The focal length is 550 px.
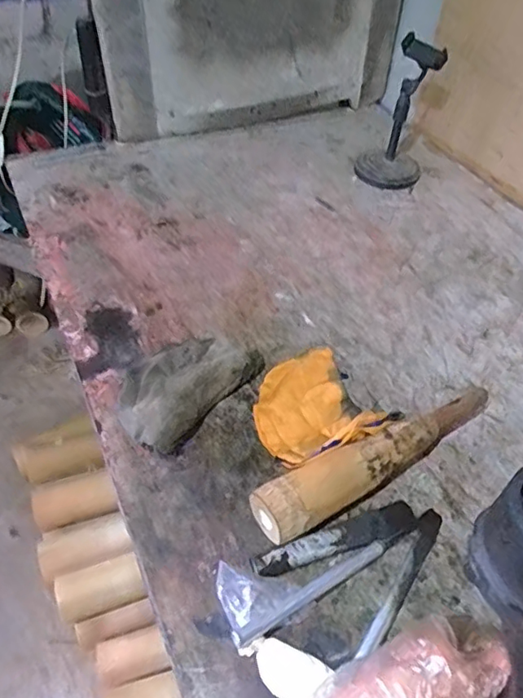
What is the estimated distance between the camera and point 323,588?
447 mm

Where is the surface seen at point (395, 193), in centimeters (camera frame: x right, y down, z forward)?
(22.4, -26.0, 91.5)

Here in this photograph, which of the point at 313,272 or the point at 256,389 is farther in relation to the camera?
the point at 313,272

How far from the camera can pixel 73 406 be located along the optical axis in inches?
50.44

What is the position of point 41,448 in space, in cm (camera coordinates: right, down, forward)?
(-42.2, 19.1, 104.7)

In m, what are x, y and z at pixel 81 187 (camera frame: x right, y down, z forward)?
(-0.280, -0.252, 0.852)

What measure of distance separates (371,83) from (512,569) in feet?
3.18

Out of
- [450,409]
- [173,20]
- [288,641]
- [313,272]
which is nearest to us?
[288,641]

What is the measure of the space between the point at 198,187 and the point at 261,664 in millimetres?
699

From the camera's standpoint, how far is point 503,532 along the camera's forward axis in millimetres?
431

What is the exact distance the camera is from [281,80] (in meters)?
1.00

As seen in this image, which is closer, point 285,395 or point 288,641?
point 288,641

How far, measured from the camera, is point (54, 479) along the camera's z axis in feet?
3.41

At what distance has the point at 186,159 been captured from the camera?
943 mm

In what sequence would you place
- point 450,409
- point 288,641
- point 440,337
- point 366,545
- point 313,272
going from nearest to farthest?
point 288,641
point 366,545
point 450,409
point 440,337
point 313,272

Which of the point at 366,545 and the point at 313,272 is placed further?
the point at 313,272

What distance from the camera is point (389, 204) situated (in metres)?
0.89

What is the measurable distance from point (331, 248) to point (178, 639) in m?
0.55

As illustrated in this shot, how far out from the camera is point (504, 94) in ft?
2.88

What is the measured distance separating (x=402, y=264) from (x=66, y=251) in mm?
469

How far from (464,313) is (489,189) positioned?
34.3cm

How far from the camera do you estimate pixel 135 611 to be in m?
0.88

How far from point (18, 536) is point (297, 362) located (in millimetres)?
703
